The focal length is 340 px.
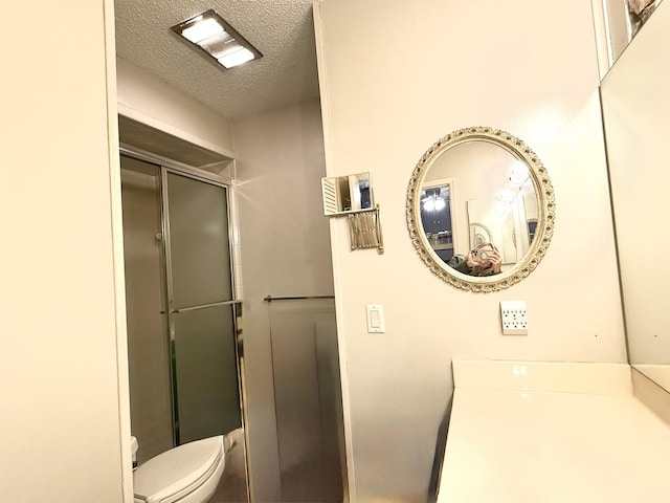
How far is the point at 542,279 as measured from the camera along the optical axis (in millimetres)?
1176

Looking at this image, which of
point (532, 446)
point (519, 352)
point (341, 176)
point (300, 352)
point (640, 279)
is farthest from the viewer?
point (300, 352)

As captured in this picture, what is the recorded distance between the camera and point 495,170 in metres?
1.23

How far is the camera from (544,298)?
46.2 inches

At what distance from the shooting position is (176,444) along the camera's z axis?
1.97m

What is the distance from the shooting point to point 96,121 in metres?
0.79

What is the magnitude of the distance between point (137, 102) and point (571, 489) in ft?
7.16

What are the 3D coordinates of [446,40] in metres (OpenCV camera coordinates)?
(0.42, -0.80, 1.28)

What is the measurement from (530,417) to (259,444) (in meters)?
1.89

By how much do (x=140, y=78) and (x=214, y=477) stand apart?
2.05 metres

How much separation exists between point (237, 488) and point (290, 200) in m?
1.91

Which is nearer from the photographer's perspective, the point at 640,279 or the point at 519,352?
the point at 640,279

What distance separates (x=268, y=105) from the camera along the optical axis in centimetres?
226

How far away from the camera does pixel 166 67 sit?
1.74 meters

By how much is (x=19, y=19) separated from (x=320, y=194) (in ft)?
5.26

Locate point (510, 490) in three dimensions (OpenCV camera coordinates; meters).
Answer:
(0.36, 0.49, 0.69)

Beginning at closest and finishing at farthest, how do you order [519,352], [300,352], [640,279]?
1. [640,279]
2. [519,352]
3. [300,352]

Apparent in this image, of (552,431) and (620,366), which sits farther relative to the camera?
(620,366)

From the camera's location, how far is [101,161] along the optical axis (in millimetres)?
790

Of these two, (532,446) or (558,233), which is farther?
(558,233)

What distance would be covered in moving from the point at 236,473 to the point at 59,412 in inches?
75.9

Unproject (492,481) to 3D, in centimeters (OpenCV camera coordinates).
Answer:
(34, 49, 72)

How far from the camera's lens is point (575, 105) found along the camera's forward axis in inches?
45.0
